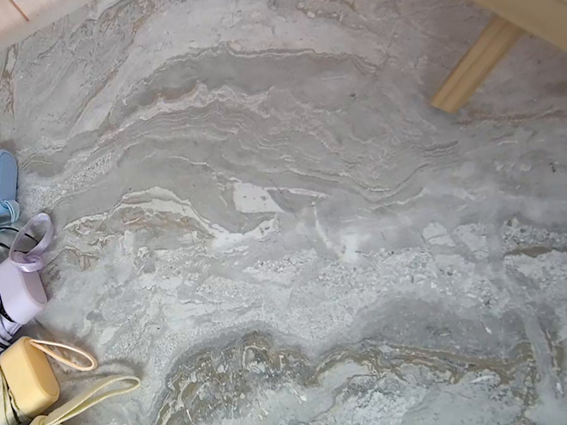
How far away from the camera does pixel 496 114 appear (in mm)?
297

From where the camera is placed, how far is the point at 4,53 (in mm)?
384

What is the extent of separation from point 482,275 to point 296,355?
11.0cm

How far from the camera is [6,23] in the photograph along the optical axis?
1.277 ft

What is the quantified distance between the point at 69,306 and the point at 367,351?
0.714 feet

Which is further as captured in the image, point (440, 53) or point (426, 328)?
point (440, 53)

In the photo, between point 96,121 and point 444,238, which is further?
point 96,121

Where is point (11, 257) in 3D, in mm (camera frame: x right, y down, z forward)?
(-207, 30, 278)

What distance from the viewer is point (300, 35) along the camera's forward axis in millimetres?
332

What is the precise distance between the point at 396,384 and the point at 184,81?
251mm

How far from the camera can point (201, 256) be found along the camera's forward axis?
0.967 ft

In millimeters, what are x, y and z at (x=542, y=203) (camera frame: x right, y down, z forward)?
(134, -2, 280)

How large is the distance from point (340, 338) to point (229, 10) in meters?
0.25

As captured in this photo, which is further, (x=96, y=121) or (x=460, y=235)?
(x=96, y=121)

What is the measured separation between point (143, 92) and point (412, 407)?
28.4 centimetres

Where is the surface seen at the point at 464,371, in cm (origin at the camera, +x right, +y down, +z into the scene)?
(9.5, 8.3, 25.8)

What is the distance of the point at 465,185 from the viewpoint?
0.29 metres

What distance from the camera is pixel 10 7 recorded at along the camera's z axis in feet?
1.25

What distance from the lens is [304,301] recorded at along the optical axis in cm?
27.8

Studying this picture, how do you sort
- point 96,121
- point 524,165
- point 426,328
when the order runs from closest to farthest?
point 426,328 → point 524,165 → point 96,121

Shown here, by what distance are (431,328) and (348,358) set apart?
48 mm

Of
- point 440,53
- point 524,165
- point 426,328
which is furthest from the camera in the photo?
point 440,53

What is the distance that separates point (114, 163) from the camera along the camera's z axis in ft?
1.07
